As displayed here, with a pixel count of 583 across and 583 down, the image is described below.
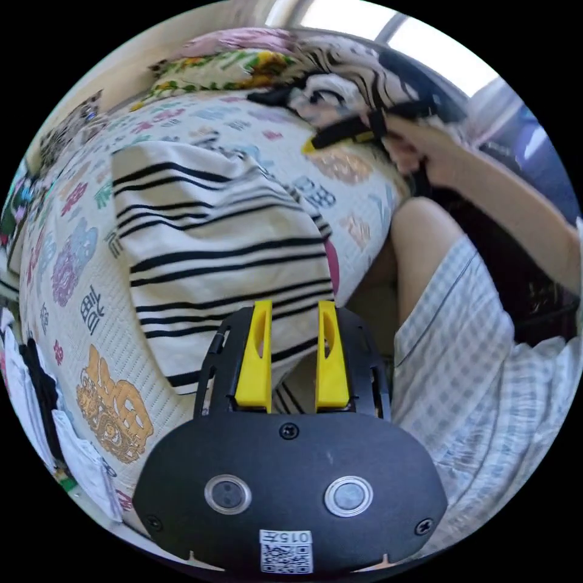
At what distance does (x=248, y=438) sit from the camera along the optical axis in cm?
4.3

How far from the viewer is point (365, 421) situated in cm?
4.7

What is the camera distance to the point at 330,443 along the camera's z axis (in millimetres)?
42

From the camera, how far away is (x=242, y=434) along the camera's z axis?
0.044 metres

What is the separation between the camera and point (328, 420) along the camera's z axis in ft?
0.157

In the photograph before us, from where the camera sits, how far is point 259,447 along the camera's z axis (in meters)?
0.041

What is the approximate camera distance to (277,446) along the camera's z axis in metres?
0.041

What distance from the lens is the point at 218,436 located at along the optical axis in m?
0.042
